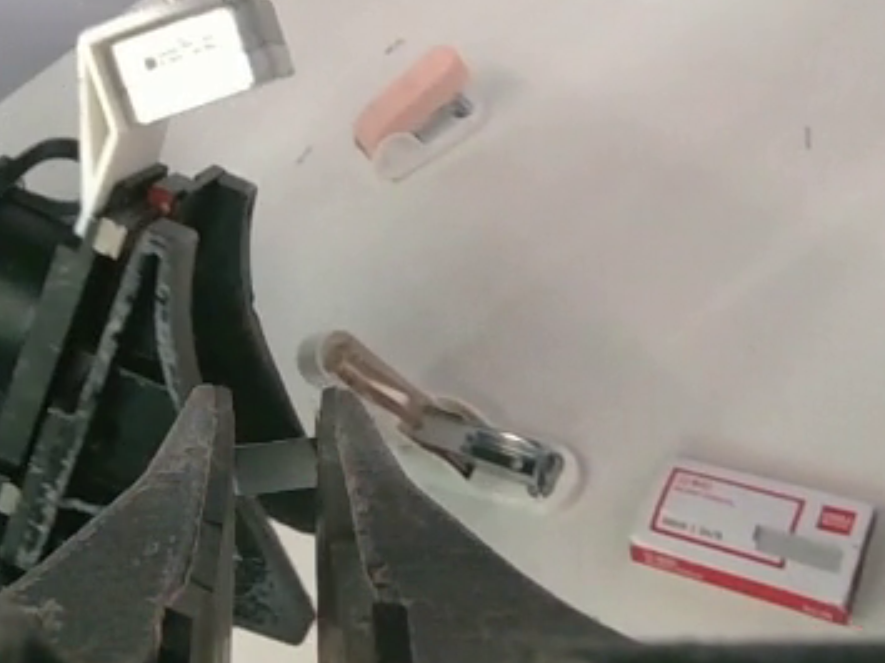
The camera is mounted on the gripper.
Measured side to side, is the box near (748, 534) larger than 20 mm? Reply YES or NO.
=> YES
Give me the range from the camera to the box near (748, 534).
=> 341 mm
